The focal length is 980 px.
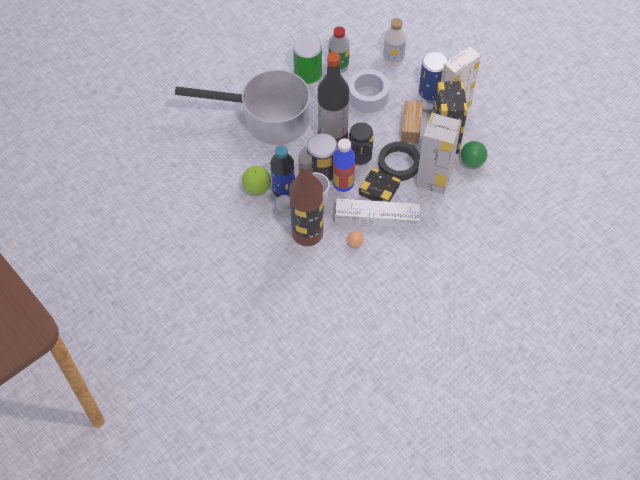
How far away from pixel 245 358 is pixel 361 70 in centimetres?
84.3

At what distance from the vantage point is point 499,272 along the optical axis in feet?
7.54

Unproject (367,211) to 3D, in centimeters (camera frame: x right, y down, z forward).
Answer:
(11.4, -6.8, 234.5)

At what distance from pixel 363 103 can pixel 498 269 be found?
56.2cm

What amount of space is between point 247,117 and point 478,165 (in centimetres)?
58.7

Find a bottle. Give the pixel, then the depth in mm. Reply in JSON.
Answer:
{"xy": [333, 101], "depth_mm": 2326}

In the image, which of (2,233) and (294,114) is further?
(294,114)

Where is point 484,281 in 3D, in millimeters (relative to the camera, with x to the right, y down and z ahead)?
(383, 97, 2284)

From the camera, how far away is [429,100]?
2.56 meters

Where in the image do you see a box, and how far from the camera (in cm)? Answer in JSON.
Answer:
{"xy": [379, 186], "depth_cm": 238.9}

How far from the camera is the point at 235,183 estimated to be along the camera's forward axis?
7.980 feet

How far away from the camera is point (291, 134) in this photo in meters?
2.47

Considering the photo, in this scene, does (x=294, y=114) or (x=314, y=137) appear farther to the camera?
(x=294, y=114)

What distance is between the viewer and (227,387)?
215.1cm

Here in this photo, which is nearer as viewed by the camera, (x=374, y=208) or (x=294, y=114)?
(x=374, y=208)

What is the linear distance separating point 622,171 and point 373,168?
62.3 cm

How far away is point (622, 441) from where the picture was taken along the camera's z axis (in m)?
2.08

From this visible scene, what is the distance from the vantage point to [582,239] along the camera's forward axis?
92.21 inches

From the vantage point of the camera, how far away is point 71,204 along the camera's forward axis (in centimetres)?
240.3
